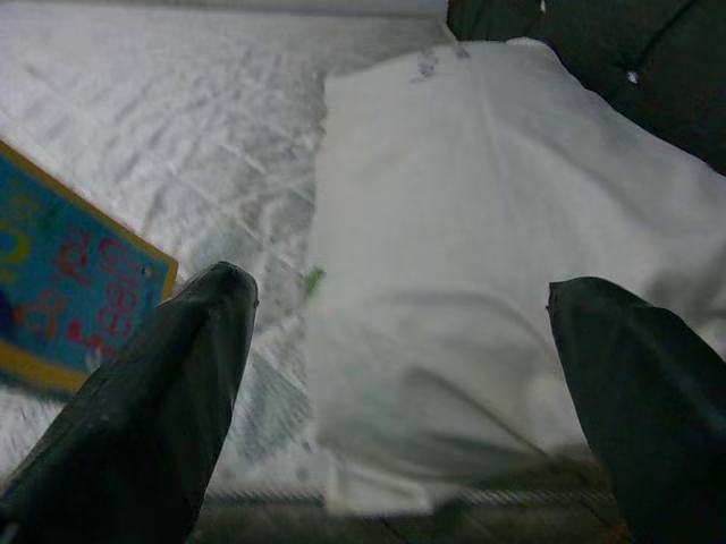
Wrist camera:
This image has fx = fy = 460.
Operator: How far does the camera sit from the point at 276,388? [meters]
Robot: 0.384 meters
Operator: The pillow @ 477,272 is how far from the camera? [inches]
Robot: 11.2 inches
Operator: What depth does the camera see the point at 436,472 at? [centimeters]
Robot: 30.0 centimeters
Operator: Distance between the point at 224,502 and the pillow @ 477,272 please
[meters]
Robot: 0.231 meters
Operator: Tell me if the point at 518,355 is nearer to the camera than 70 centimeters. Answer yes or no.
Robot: Yes
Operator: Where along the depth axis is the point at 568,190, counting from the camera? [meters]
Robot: 0.307 meters
